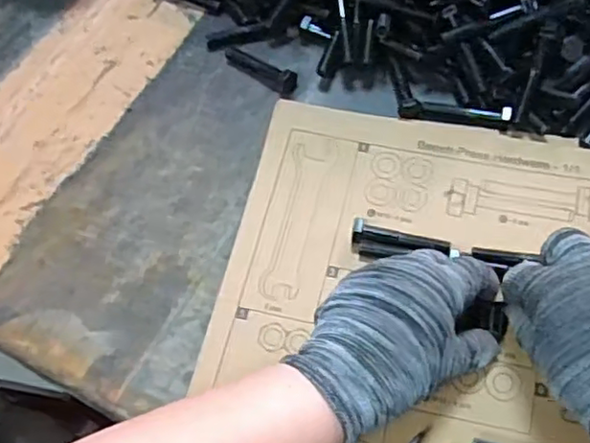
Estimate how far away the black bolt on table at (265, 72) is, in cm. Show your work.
Opposite edges: (224, 52), (296, 88)
Real span ~ 5.7 cm
Span in the image = sqrt((296 - 224)**2 + (88 - 52)**2) = 80 px
Focal length ~ 640 px
Distance from the camera = focal length * real span / span in the image = 640 * 5.7 / 80 = 45.6 cm
